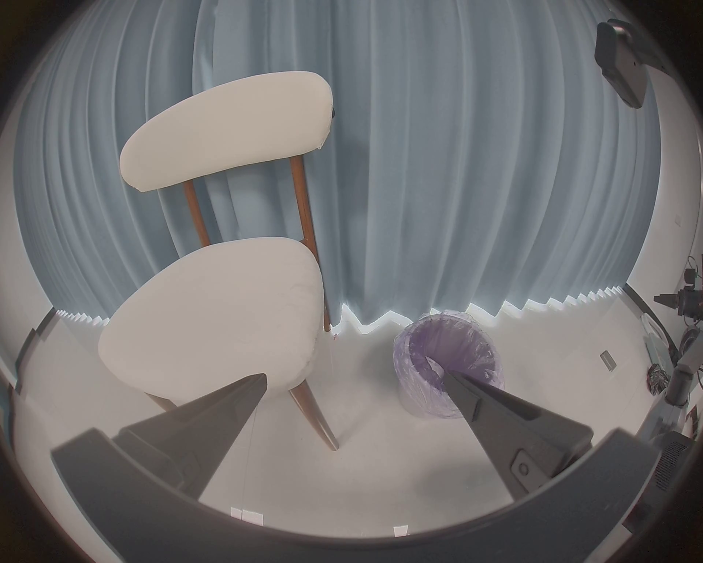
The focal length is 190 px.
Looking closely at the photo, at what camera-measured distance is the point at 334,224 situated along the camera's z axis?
546 mm

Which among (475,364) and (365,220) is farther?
(365,220)

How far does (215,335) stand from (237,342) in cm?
3.3

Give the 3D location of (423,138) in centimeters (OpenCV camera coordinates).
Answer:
(18.1, -37.0, 39.2)

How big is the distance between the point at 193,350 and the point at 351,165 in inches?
19.50

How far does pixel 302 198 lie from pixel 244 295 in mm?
281

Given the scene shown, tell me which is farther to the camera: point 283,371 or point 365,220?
point 365,220

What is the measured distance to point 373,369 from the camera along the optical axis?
1.981 feet

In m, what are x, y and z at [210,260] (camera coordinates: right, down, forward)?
(-0.285, -0.047, 0.326)

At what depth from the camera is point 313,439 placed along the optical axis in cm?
41.9

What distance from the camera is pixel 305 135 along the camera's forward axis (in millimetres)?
269

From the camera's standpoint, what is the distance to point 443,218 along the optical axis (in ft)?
1.50

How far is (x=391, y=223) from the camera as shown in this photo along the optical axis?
53.6 cm

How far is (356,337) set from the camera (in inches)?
28.15

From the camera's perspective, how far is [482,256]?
535mm

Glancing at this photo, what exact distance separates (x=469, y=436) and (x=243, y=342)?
24.90 inches

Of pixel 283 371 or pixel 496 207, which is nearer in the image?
pixel 283 371

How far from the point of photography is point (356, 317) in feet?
2.35

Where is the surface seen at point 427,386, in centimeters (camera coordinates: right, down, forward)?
(14.6, 19.9, 32.3)

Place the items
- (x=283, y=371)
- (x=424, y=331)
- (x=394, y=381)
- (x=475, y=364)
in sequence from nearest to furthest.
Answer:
(x=283, y=371), (x=475, y=364), (x=424, y=331), (x=394, y=381)

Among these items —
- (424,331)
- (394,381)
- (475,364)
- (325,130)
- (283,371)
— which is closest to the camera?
(283,371)

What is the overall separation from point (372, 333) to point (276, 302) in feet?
1.84

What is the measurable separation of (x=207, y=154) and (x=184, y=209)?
0.20 meters
